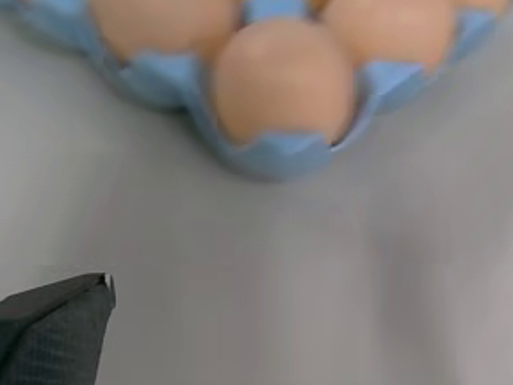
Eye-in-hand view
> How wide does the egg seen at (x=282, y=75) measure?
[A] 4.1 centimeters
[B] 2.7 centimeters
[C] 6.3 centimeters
A
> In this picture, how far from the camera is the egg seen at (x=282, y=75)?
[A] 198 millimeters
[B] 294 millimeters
A
